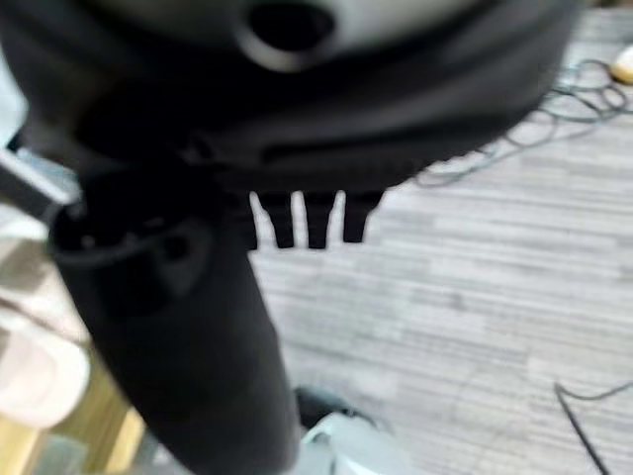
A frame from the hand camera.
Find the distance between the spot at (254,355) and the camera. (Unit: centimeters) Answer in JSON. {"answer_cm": 7}
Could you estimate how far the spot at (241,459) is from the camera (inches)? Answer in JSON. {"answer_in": 3}
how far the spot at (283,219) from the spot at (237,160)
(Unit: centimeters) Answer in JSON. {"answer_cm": 7}
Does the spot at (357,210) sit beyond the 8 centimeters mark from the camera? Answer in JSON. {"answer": true}
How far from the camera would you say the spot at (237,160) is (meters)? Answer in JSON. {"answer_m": 0.05}
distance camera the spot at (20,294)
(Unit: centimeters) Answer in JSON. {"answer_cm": 34}
